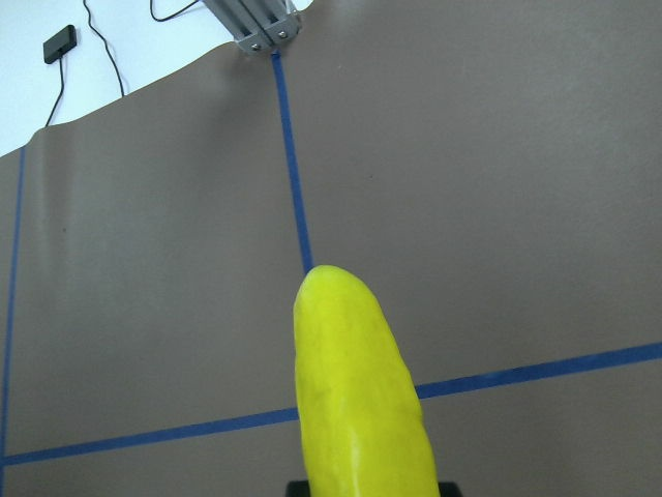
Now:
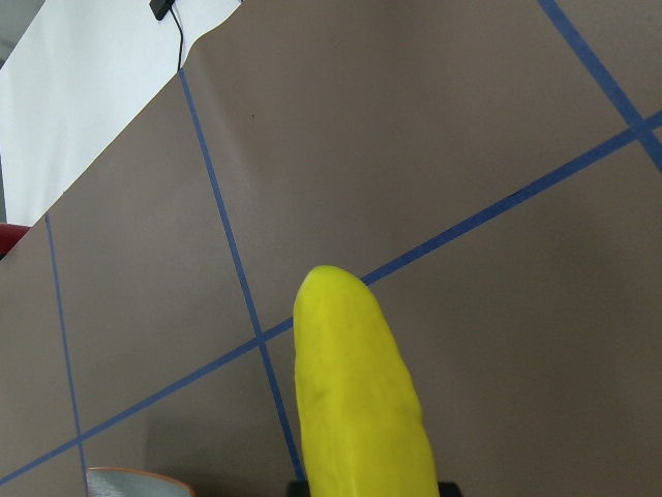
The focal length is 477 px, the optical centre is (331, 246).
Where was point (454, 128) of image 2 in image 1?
[209, 332]
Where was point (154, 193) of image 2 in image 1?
out of view
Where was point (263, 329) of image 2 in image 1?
[3, 451]
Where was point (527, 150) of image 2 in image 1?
[252, 383]
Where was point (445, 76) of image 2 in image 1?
[218, 278]
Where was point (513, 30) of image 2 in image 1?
[277, 265]
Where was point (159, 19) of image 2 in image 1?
[48, 63]
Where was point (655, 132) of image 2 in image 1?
hidden
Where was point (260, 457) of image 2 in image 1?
out of view
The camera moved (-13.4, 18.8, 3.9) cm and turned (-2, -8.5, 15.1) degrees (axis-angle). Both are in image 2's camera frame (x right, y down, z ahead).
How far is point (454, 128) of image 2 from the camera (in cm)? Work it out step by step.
Match in image 1: (209, 332)
Lens distortion: small
With the camera's turn undone = (209, 332) rotated by (2, 8.5, -15.1) degrees = (305, 332)
Shift in y = 332 - 128 = 204 px
Pixels from centre = 332 - 246 = 86 px
Depth = (focal length * move down - pixels from centre * move ahead) / shift = (477 * 18.8 - 86 * 3.9) / 204 = (8967.6 - 335.4) / 204 = 8632.2 / 204 = 42.3 cm
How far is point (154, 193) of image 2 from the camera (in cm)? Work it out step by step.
Match in image 1: out of view, so can't triangulate
Depth by eye: about 67.4 cm
